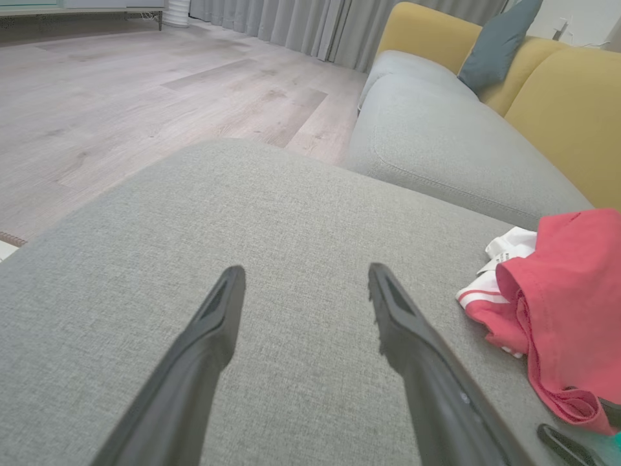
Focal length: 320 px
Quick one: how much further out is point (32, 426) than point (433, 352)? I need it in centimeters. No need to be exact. 7
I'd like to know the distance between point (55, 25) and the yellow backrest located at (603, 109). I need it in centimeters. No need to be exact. 285
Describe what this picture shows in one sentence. A gripper's two dark fingers reach over a grey upholstered seat with red and white fabric lying on its right side, with a sofa and a pale wood floor beyond.
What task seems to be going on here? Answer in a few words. Probably handling or tidying cloth items
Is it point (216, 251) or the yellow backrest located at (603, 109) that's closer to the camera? point (216, 251)
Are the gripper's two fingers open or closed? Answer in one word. Open
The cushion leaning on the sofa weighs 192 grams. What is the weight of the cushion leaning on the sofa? The cushion weighs 192 grams.
